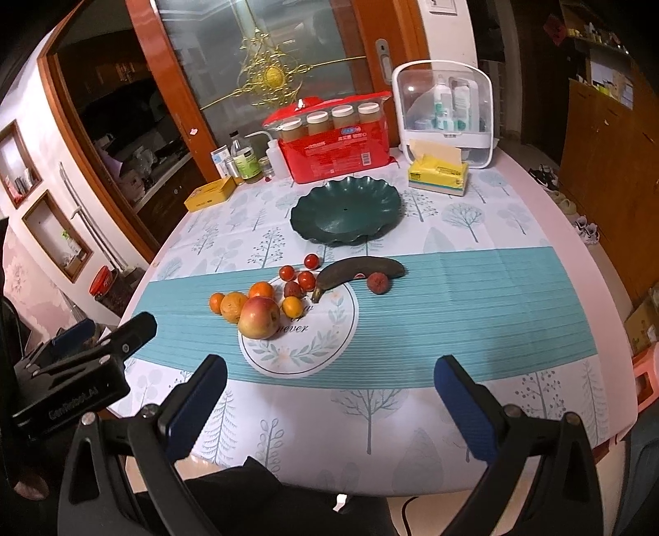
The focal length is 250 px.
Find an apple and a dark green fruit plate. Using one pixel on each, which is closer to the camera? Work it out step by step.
Apple: at (259, 315), depth ≈ 34.8 cm
Dark green fruit plate: at (351, 209), depth ≈ 54.0 cm
Compare the depths: 34.8 < 54.0
Closer to the camera: apple
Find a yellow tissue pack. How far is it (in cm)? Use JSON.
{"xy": [438, 168], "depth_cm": 48.6}
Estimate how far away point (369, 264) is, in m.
0.396
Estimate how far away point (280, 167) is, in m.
0.728
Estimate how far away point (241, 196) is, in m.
0.749
